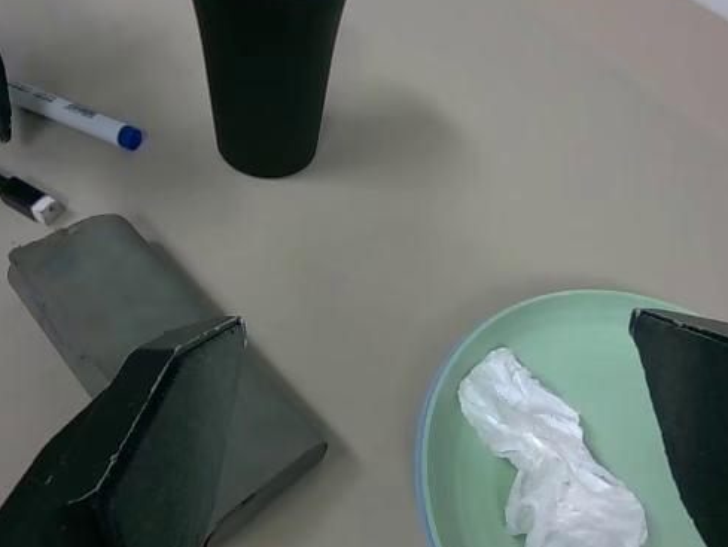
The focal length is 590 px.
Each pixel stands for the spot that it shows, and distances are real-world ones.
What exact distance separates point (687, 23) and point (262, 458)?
1.674 ft

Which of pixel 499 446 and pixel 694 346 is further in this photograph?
pixel 499 446

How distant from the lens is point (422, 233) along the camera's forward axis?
320 mm

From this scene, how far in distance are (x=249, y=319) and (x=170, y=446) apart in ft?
0.676

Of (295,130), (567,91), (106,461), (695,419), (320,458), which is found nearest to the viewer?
(106,461)

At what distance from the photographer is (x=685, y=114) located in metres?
0.422

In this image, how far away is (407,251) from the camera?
12.27 inches

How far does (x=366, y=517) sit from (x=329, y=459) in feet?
0.088

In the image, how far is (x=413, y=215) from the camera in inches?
12.88

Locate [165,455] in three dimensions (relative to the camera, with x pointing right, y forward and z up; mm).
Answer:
(-24, 70, -22)

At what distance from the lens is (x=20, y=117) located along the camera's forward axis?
13.13 inches

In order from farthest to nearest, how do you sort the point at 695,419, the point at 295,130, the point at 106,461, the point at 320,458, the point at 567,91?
the point at 567,91 → the point at 295,130 → the point at 320,458 → the point at 695,419 → the point at 106,461

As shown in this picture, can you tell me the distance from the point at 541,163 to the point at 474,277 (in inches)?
4.31

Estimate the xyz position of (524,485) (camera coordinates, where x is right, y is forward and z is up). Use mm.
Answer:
(64, 232, -84)

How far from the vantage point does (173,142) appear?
33.5 cm

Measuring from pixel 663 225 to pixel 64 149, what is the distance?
0.350 meters

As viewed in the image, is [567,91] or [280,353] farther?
[567,91]

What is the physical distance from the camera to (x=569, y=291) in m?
0.282

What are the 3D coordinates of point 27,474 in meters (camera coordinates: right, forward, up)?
(-0.035, 0.061, -0.021)

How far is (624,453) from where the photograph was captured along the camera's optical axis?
252 mm

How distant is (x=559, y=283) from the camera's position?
313mm

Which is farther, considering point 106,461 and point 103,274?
point 103,274

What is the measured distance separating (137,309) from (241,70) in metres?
0.119
